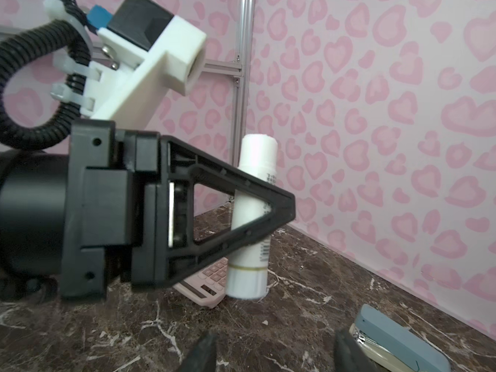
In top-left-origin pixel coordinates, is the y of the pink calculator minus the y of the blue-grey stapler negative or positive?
Negative
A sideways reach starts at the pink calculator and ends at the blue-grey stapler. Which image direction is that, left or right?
Right
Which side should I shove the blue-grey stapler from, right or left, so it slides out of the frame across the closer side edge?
Left
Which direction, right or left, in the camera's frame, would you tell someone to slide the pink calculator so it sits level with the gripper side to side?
Right
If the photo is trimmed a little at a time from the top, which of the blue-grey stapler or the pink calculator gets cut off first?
The pink calculator
